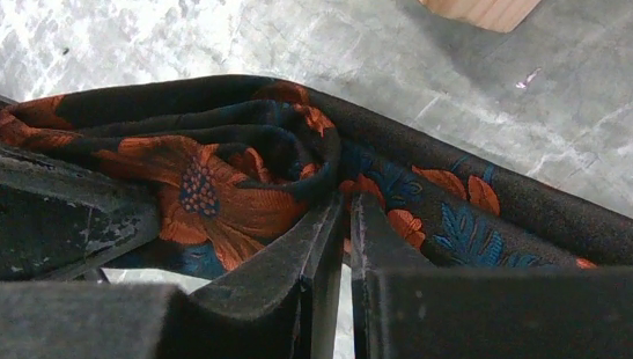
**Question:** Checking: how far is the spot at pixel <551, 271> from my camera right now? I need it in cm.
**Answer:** 3.3 cm

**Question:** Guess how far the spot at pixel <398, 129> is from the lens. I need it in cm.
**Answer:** 14.1 cm

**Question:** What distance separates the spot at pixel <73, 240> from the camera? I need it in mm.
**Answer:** 116 mm

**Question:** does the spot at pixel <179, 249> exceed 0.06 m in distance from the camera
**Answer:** yes

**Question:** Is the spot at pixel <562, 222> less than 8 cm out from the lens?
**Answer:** no

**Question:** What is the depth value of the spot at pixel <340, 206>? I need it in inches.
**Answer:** 5.2 in

